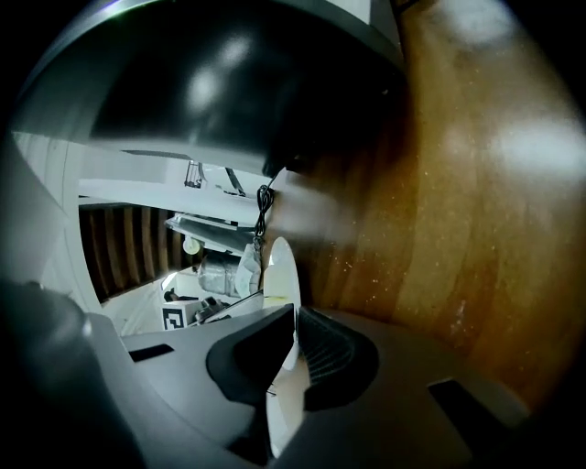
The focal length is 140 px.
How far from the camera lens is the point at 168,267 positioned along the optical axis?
7.445 feet
